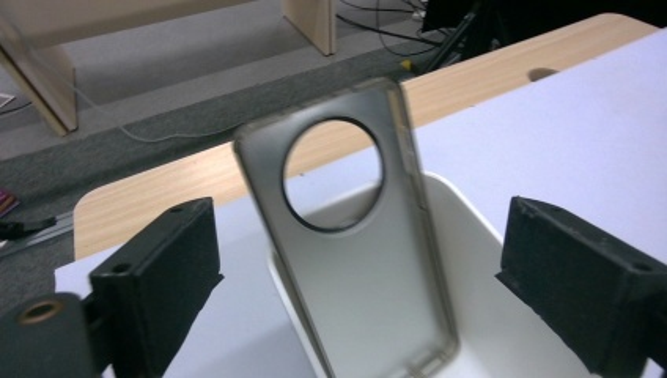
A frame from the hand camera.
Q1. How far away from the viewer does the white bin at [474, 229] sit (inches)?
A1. It's 6.3 inches away.

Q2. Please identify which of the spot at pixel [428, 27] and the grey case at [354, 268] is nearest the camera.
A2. The grey case at [354, 268] is closer.

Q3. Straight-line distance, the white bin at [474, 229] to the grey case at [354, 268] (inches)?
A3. It comes to 2.4 inches.

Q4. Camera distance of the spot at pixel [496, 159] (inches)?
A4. The camera is 12.4 inches from the spot at pixel [496, 159].

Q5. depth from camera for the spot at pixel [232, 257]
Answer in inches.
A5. About 10.2 inches.

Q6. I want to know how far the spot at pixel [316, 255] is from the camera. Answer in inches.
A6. Its depth is about 6.1 inches.

